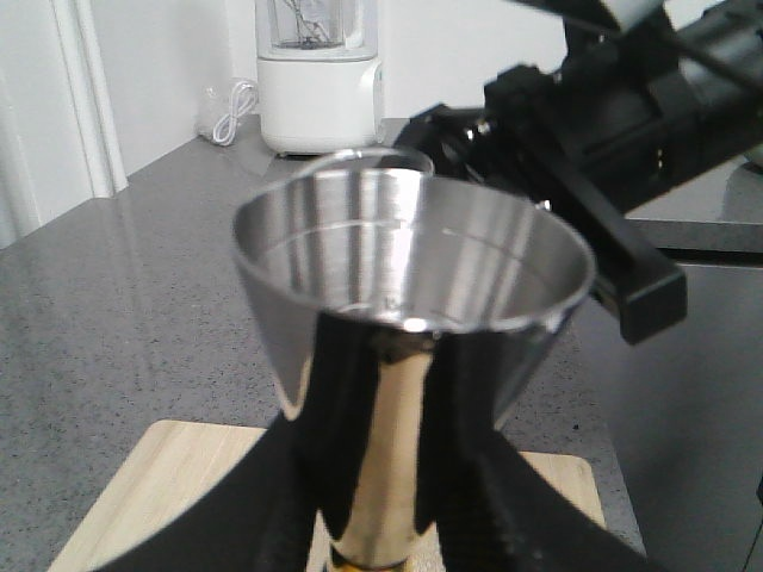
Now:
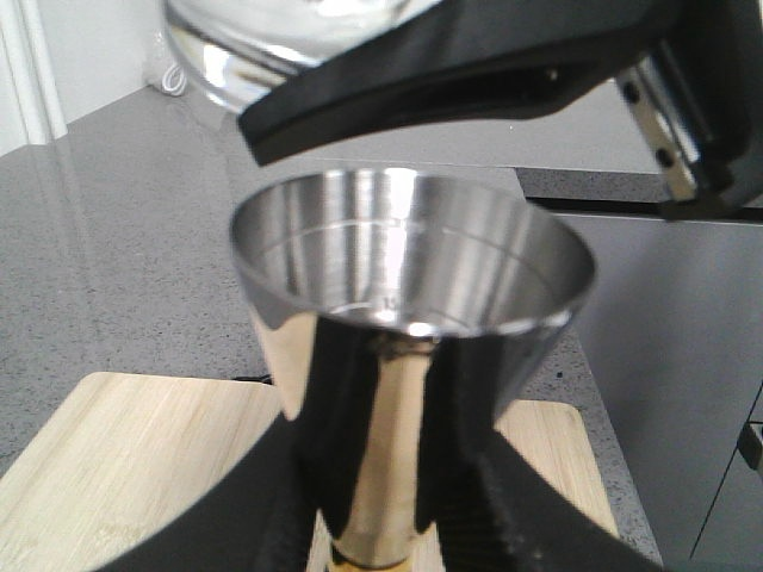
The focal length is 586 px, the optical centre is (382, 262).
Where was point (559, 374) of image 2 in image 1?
[576, 427]
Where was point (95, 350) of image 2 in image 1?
[159, 398]
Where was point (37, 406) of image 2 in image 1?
[111, 450]
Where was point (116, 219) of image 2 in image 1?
[173, 271]
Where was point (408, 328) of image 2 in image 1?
moved
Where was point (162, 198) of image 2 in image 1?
[214, 250]
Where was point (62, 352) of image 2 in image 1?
[131, 399]
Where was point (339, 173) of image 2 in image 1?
moved
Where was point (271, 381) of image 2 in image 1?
hidden
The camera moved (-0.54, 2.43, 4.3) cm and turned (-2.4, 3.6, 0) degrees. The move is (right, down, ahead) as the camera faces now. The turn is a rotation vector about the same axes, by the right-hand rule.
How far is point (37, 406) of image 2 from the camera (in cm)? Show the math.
Match in image 1: (111, 450)
Lens distortion: small
Corrected for the turn = (111, 450) rotated by (2.4, -3.6, 0) degrees = (69, 429)
Shift in x = 69 − 37 = 32 px
Pixels from centre = 69 − 382 = -313 px
Depth = (focal length × move right − pixels from centre × move ahead) / shift = (586 × (-0.54) − (-313) × 4.3) / 32 = (-316.44 − (-1345.9)) / 32 = 1029.46 / 32 = 32.2 cm
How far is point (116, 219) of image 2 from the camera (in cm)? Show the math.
Match in image 1: (173, 271)
Lens distortion: small
Corrected for the turn = (173, 271) rotated by (2.4, -3.6, 0) degrees = (130, 246)
Shift in y = 246 − 219 = 27 px
Pixels from centre = 246 − 262 = -16 px
Depth = (focal length × move down − pixels from centre × move ahead) / shift = (586 × 2.43 − (-16) × 4.3) / 27 = (1423.98 − (-68.8)) / 27 = 1492.78 / 27 = 55.3 cm
